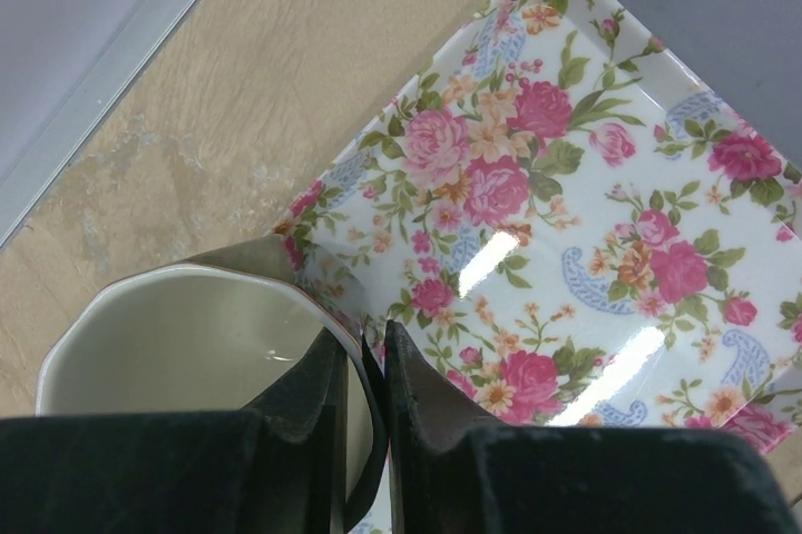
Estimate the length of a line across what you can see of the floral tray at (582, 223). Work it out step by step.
Physical size ≈ 21.3 cm
Opposite edges: (402, 90), (778, 442)
Apparent size = √((778 − 402)² + (442 − 90)²) = 515 px
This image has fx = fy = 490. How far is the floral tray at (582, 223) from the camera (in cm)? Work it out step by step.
Distance = focal length × physical size / apparent size = 490 × 21.3 / 515 = 20.3 cm
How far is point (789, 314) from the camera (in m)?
0.20
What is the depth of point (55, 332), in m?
0.25
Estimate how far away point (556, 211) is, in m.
0.21
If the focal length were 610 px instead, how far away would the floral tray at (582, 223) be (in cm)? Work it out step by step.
Distance = focal length × physical size / apparent size = 610 × 21.3 / 515 = 25.2 cm
